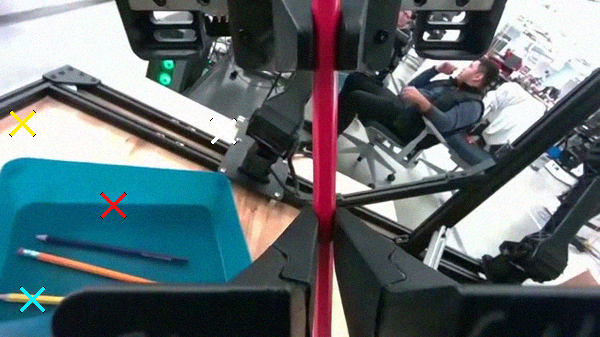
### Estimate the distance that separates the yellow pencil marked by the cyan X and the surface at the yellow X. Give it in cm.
28.5

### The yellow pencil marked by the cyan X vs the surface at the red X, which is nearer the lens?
yellow pencil marked by the cyan X

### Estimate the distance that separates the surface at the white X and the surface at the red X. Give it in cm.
28.7

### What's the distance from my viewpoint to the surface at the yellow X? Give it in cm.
44.6

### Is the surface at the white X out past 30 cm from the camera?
yes

